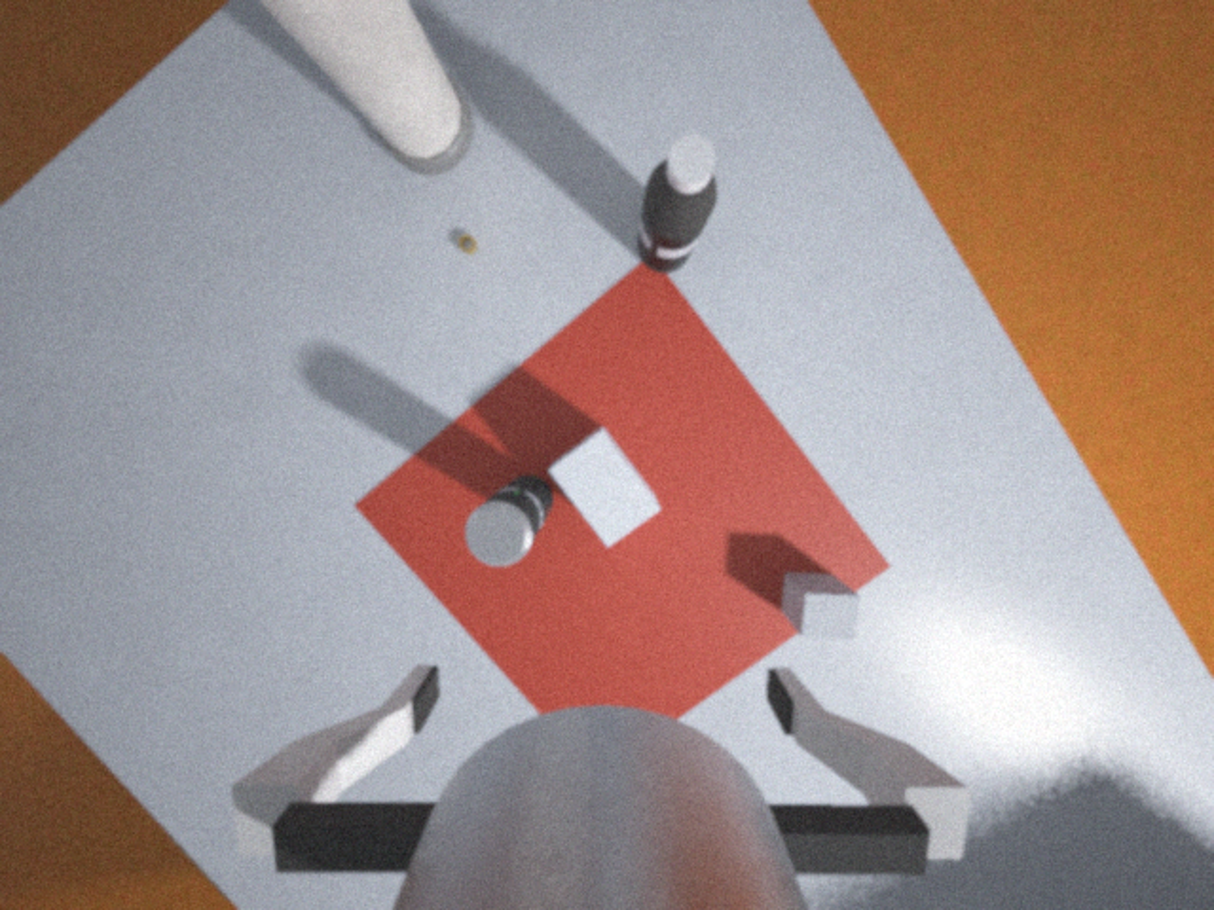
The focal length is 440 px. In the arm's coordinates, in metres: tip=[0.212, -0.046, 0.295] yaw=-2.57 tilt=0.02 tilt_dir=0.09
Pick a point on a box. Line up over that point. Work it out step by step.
Box: pixel (604, 486)
Where the gripper would land: (611, 487)
Offset right in the picture ≈ -0.007 m
Offset up in the picture ≈ 0.002 m
Picture right, in the arm's axes = (cos(yaw), sin(yaw)) = (cos(-2.57), sin(-2.57)) = (-0.841, -0.541)
Picture up, in the arm's axes = (-sin(yaw), cos(yaw)) = (0.541, -0.841)
Move = offset right × picture right + offset up × picture up = -0.007 × (-0.841, -0.541) + 0.002 × (0.541, -0.841) = (0.007, 0.002) m
New position = tip + move = (0.212, -0.046) + (0.007, 0.002) = (0.219, -0.044) m
Length of the move = √(0.007² + 0.002²) = 0.007 m
Lined up before the move (within 0.02 m)? 0.007 < 0.02, so yes
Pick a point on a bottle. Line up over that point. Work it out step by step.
Bottle: pixel (678, 203)
Where the gripper would land: (611, 487)
Offset right in the picture ≈ 0.046 m
Offset up in the picture ≈ 0.219 m
Picture right, in the arm's axes = (cos(yaw), sin(yaw)) = (cos(-2.57), sin(-2.57)) = (-0.841, -0.541)
Picture up, in the arm's axes = (-sin(yaw), cos(yaw)) = (0.541, -0.841)
Move = offset right × picture right + offset up × picture up = 0.046 × (-0.841, -0.541) + 0.219 × (0.541, -0.841) = (0.080, -0.209) m
New position = tip + move = (0.212, -0.046) + (0.080, -0.209) = (0.292, -0.255) m
Length of the move = √(0.080² + (-0.209)²) = 0.224 m
Lined up before the move (within 0.02 m)? 0.224 ≥ 0.02, so no
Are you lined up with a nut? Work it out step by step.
Nut: pixel (461, 245)
Where the gripper would land: (611, 487)
Offset right in the picture ≈ -0.151 m
Offset up in the picture ≈ 0.233 m
Picture right, in the arm's axes = (cos(yaw), sin(yaw)) = (cos(-2.57), sin(-2.57)) = (-0.841, -0.541)
Picture up, in the arm's axes = (-sin(yaw), cos(yaw)) = (0.541, -0.841)
Move = offset right × picture right + offset up × picture up = -0.151 × (-0.841, -0.541) + 0.233 × (0.541, -0.841) = (0.253, -0.114) m
New position = tip + move = (0.212, -0.046) + (0.253, -0.114) = (0.465, -0.160) m
Length of the move = √(0.253² + (-0.114)²) = 0.277 m
Lined up (within 0.02 m)? 0.277 ≥ 0.02, so no
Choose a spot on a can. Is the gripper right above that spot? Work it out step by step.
Can: pixel (509, 520)
Where the gripper would land: (611, 487)
Offset right in the picture ≈ -0.079 m
Offset up in the picture ≈ -0.012 m
Picture right, in the arm's axes = (cos(yaw), sin(yaw)) = (cos(-2.57), sin(-2.57)) = (-0.841, -0.541)
Picture up, in the arm's axes = (-sin(yaw), cos(yaw)) = (0.541, -0.841)
Move = offset right × picture right + offset up × picture up = -0.079 × (-0.841, -0.541) + (-0.012) × (0.541, -0.841) = (0.060, 0.053) m
New position = tip + move = (0.212, -0.046) + (0.060, 0.053) = (0.272, 0.007) m
Length of the move = √(0.060² + 0.053²) = 0.080 m
Lined up (within 0.02 m)? 0.080 ≥ 0.02, so no
